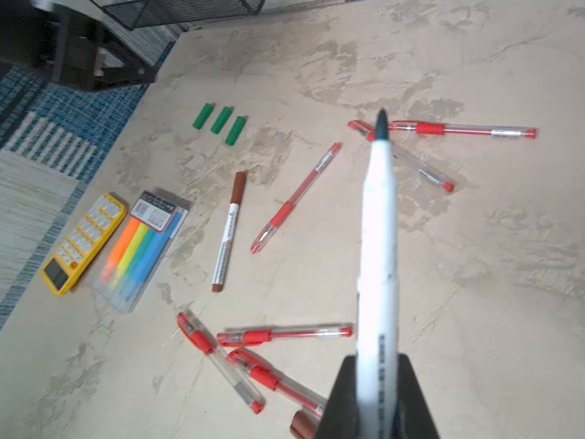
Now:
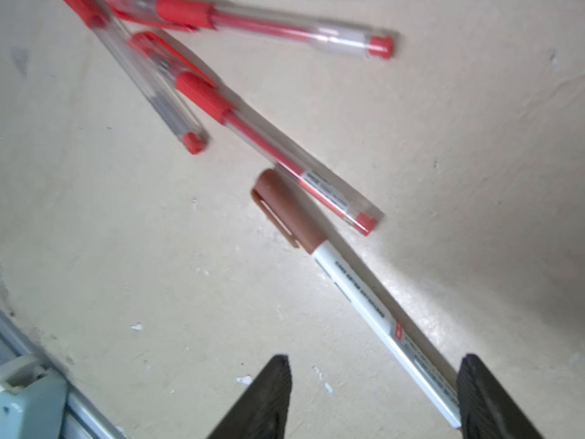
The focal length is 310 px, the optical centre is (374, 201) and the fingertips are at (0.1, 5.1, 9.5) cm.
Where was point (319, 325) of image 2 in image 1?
out of view
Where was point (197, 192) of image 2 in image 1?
out of view
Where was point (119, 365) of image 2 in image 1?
out of view
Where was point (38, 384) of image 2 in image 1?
out of view
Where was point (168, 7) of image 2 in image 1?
[249, 336]
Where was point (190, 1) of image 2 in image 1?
[259, 331]
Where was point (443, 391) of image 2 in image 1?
out of view
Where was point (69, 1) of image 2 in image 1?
[197, 344]
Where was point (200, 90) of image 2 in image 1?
[262, 374]
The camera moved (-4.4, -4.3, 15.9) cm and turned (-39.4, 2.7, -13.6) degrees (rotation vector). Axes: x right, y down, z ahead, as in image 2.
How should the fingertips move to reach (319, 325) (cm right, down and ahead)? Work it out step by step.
In image 1: out of view, so can't triangulate
Depth by eye ≈ 15.8 cm
Right of the camera ≈ -2.8 cm
Down from the camera ≈ 5.9 cm
Offset = (right, down, depth) − fingertips = (-2.8, 5.9, 15.8) − (0.1, 5.1, 9.5) = (-2.9, 0.8, 6.3) cm
Between the fingers? no
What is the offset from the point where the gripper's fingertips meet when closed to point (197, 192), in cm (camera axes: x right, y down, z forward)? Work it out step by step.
In image 1: out of view, so can't triangulate
Depth by eye ≈ 16.8 cm
Right of the camera = (x − centre x) × depth / focal length = (197 − 374) × 16.8 / 310 = -9.6 cm
Down from the camera = (y − centre y) × depth / focal length = (192 − 201) × 16.8 / 310 = -0.5 cm
Offset = (right, down, depth) − fingertips = (-9.6, -0.5, 16.8) − (0.1, 5.1, 9.5) = (-9.7, -5.6, 7.3) cm
Between the fingers? no
